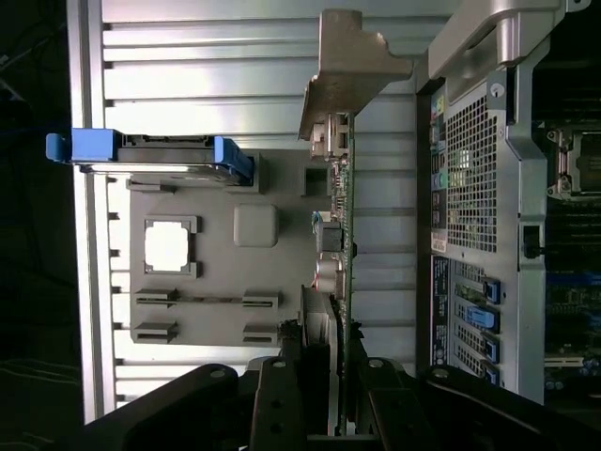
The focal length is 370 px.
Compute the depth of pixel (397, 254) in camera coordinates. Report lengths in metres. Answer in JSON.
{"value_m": 0.387}
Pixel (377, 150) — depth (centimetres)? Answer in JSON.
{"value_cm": 38.2}
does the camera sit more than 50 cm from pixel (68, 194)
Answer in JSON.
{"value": true}
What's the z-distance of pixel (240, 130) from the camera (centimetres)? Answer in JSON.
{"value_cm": 38.7}
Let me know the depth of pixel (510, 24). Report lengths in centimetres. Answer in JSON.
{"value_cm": 22.1}
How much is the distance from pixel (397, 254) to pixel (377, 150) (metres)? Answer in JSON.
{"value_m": 0.109}
